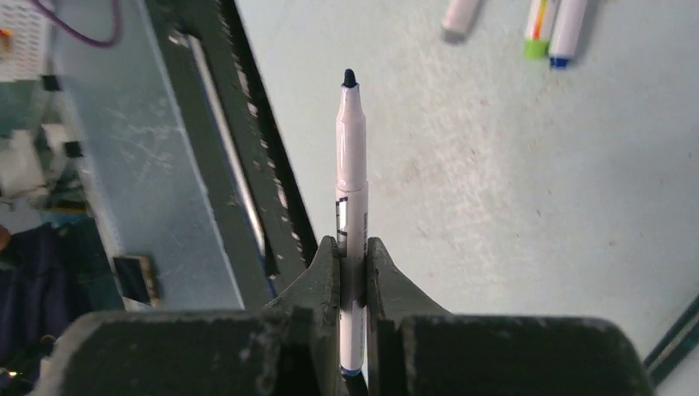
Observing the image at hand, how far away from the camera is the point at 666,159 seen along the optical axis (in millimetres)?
142

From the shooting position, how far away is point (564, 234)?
0.568ft

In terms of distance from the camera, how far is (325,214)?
0.923 ft

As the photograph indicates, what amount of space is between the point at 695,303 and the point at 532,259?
0.206 feet

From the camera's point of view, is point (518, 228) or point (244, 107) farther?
point (244, 107)

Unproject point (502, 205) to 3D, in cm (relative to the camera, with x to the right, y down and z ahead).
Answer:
(7.9, 0.4, 19.0)

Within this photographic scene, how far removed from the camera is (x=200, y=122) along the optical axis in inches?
14.36

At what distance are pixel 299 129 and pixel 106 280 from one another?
874 mm

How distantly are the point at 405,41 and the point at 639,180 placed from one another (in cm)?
13.2

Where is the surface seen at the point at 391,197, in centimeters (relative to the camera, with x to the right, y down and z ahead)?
(2.7, 0.0, 23.6)

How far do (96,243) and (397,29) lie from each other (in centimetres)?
98.7

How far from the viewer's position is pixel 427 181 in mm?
216

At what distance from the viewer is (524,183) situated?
0.18m

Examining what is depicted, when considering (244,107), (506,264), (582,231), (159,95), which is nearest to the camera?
(582,231)

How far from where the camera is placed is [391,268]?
106 mm

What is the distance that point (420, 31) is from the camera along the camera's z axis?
199 mm

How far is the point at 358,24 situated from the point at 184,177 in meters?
0.28

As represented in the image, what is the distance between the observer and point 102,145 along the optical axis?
0.58m

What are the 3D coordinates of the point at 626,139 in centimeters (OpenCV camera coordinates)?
(11.5, -2.4, 14.9)

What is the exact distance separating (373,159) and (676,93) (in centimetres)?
15.1

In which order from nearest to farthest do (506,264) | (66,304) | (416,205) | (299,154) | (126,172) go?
(506,264)
(416,205)
(299,154)
(126,172)
(66,304)

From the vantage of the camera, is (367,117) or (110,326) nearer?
(110,326)
